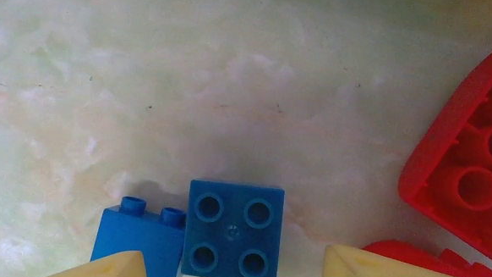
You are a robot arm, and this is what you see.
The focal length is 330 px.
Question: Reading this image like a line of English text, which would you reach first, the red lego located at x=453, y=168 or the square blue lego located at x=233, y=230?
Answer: the square blue lego

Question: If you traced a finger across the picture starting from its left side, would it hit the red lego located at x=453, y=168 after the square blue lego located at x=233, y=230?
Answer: yes

